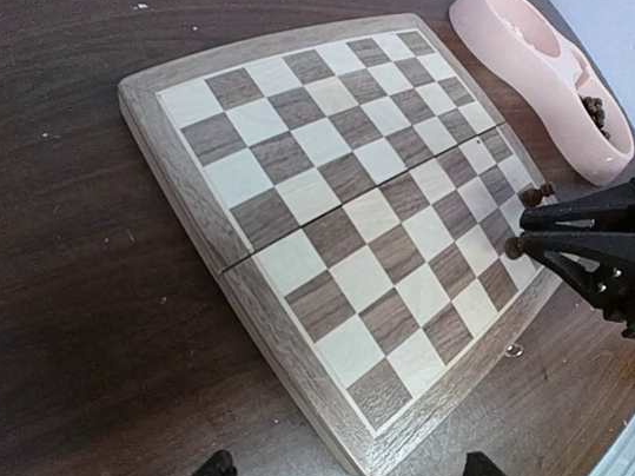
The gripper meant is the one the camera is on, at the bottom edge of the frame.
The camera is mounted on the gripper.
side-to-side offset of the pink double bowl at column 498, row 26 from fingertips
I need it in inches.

right by 6.4 in

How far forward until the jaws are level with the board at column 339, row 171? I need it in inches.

about 7.2 in

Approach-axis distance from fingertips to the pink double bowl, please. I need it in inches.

about 14.9 in

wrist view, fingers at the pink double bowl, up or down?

up

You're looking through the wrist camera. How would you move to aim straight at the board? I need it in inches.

left by 0.3 in / up by 1.7 in

